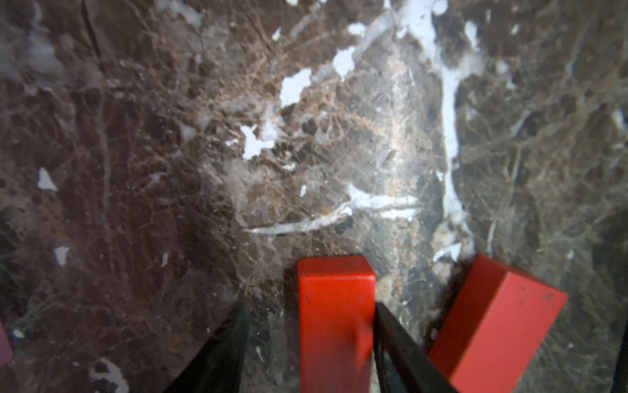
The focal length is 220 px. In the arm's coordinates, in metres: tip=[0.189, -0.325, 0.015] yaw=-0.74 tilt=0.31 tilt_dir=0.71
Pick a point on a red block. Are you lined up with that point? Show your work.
Red block: at (507, 306)
Where the gripper would land: (308, 315)
Offset right in the image ≈ 0.077 m
Offset up in the image ≈ 0.009 m
Image right, in the arm's axes = (cos(yaw), sin(yaw)) = (cos(-0.74), sin(-0.74)) = (0.738, -0.674)
Image up, in the arm's axes = (-sin(yaw), cos(yaw)) = (0.674, 0.738)
Move = offset right × image right + offset up × image up = 0.077 × (0.738, -0.674) + 0.009 × (0.674, 0.738) = (0.063, -0.045) m
Goal = tip + move = (0.189, -0.325) + (0.063, -0.045) = (0.252, -0.370) m
Length of the move = √(0.063² + (-0.045)²) = 0.077 m
Lined up (within 0.02 m)? 0.077 ≥ 0.02, so no
